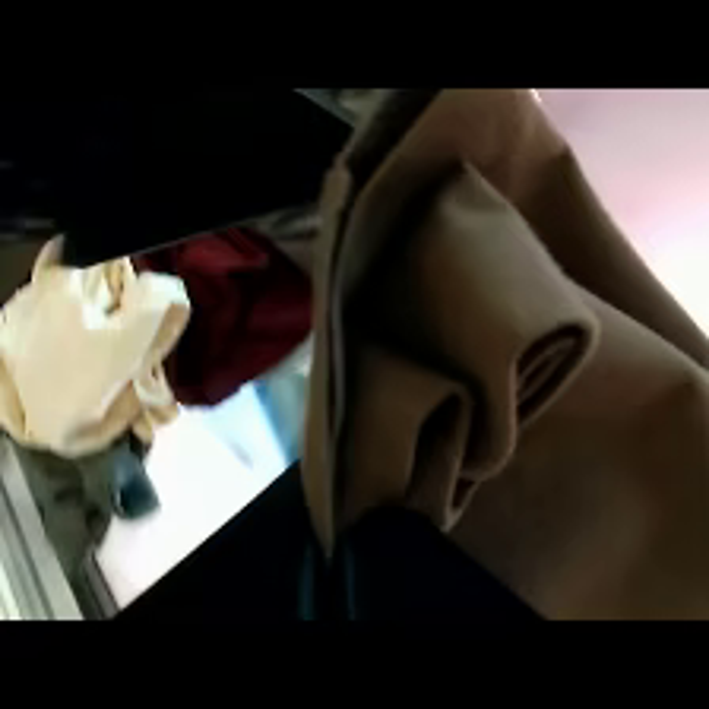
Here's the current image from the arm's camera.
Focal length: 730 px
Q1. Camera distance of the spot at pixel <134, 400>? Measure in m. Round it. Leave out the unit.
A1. 0.64

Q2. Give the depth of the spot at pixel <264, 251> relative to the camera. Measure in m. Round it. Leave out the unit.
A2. 0.63

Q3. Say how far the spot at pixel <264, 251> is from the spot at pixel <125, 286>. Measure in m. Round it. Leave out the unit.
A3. 0.12

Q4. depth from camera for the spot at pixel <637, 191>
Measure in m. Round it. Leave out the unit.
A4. 0.51

